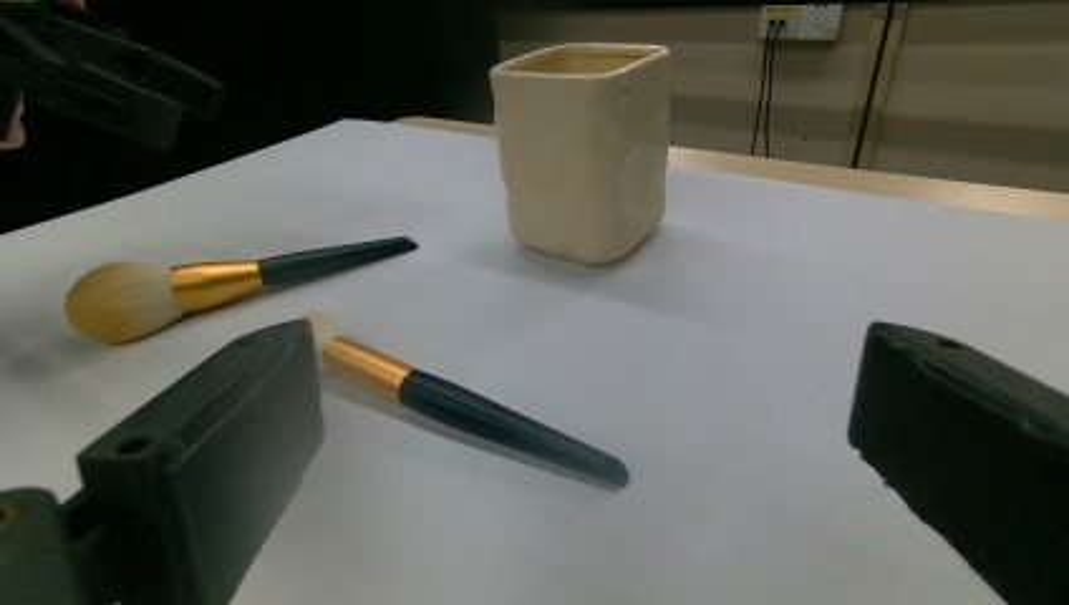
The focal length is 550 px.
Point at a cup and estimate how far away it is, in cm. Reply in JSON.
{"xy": [581, 94], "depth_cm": 26.4}
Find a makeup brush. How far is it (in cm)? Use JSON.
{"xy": [132, 296], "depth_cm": 29.2}
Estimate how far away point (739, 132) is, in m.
1.441
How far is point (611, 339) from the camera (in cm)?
26.7
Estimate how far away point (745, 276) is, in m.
0.300
